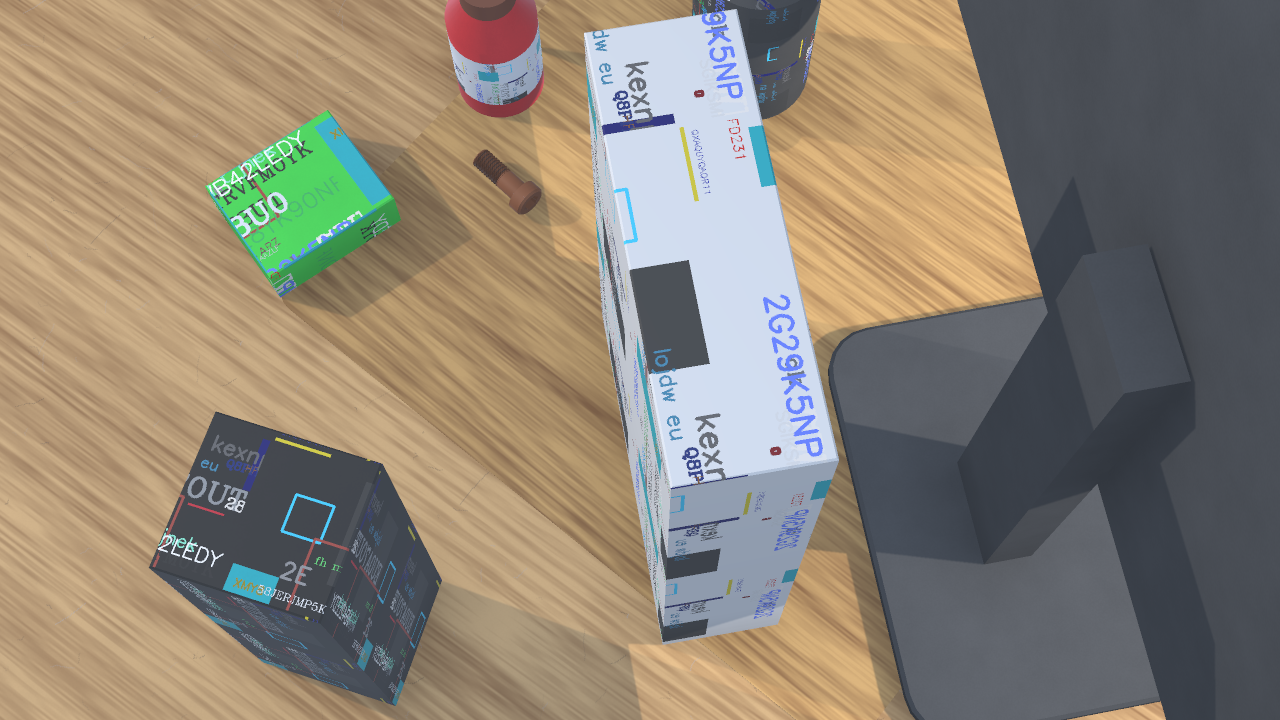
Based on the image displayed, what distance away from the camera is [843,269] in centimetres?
93.4

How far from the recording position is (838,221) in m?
0.943

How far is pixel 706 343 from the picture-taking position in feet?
1.988

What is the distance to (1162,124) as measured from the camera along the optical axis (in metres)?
0.603

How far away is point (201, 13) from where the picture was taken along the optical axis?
3.248 feet

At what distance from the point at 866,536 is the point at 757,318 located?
0.298 metres

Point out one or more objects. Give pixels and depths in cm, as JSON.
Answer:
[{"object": "box", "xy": [704, 324], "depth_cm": 60.8}]

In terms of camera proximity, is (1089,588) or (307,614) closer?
(307,614)

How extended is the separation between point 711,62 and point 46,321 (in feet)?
1.499

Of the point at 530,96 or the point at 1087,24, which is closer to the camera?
the point at 1087,24

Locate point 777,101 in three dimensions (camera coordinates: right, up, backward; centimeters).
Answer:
(7.6, 14.3, -94.4)

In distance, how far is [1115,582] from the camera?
0.864 meters

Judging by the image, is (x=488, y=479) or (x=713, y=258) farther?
(x=488, y=479)

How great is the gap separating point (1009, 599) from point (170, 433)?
445 mm

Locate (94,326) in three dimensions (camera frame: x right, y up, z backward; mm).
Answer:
(-296, 18, -924)

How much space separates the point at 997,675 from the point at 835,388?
169 mm

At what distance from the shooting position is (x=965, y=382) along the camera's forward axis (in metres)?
0.901

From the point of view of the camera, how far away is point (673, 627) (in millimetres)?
824
